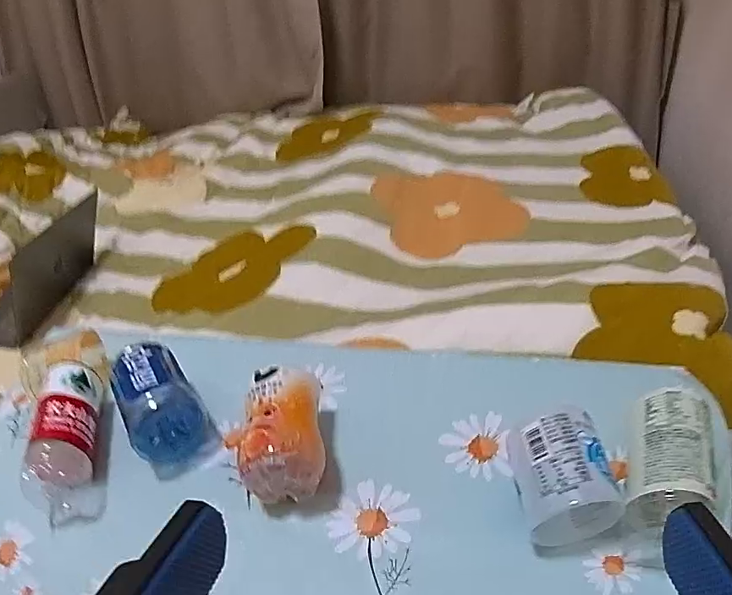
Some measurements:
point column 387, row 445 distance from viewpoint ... 375 mm
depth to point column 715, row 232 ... 973 mm
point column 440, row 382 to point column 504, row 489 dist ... 110 mm
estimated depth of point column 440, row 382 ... 415 mm
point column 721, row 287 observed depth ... 625 mm
